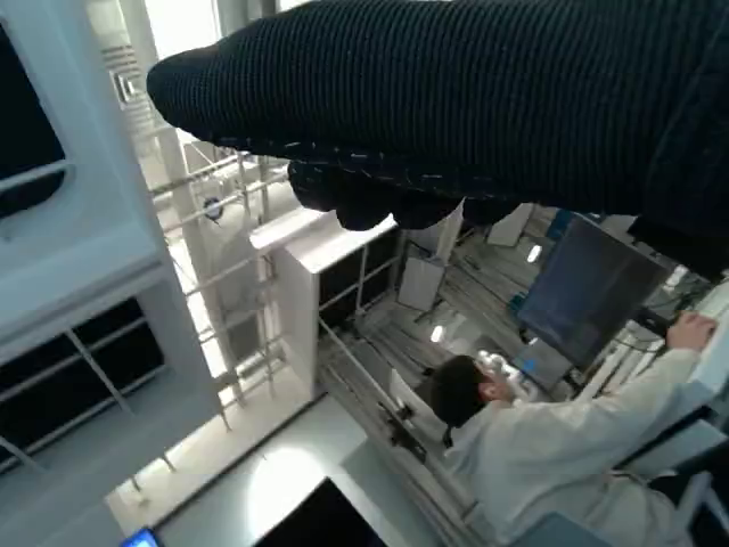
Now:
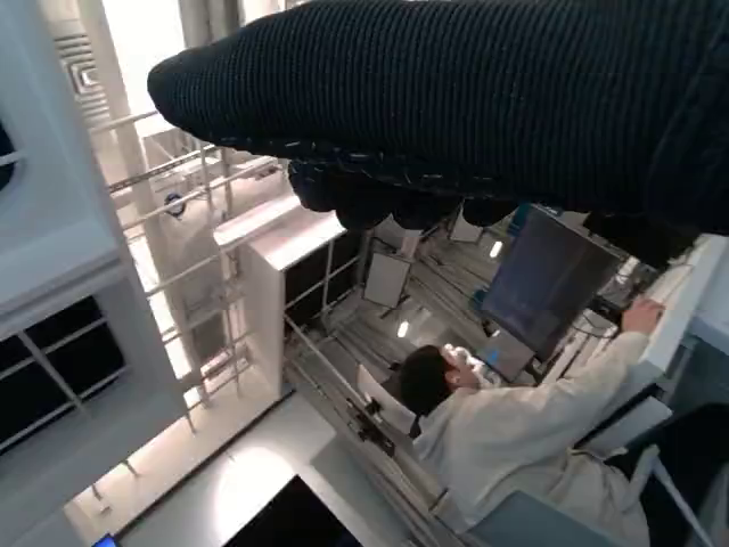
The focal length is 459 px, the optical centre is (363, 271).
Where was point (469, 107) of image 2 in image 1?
on the gripper
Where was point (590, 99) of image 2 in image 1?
on the gripper
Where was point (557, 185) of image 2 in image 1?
on the gripper
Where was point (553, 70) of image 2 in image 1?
on the gripper
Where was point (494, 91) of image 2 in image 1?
on the gripper
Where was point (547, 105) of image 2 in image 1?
on the gripper
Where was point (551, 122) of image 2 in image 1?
on the gripper
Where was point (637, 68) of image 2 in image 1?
on the gripper
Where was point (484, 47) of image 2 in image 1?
on the gripper
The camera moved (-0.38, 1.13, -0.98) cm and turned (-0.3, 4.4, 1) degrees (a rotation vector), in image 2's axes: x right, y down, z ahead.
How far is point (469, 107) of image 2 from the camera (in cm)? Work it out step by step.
In image 1: it moves with the camera, so can't triangulate
Estimated depth ≈ 6.2 cm
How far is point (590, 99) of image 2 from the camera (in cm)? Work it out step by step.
In image 1: it moves with the camera, so can't triangulate
Estimated depth ≈ 5.5 cm
